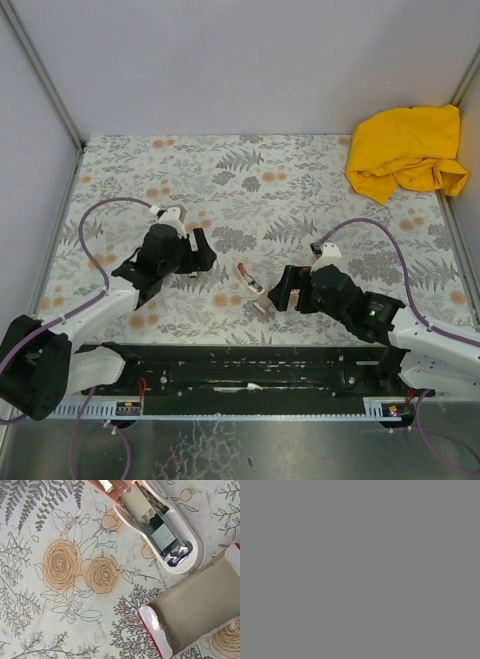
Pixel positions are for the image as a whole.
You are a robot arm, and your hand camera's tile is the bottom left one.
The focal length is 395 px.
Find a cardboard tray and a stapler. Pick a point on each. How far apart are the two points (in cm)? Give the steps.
Cardboard tray: pixel (203, 598), depth ≈ 23.9 cm
Stapler: pixel (123, 489), depth ≈ 24.1 cm
Difference across the image ≈ 8.3 cm
Depth difference = 24.1 - 23.9 = 0.2 cm
Straight-line distance = √(difference across the image² + depth difference²) = √(8.3² + 0.2²) = 8.3 cm
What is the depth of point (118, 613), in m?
0.273
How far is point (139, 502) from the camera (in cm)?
24.0
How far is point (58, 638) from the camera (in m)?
0.302
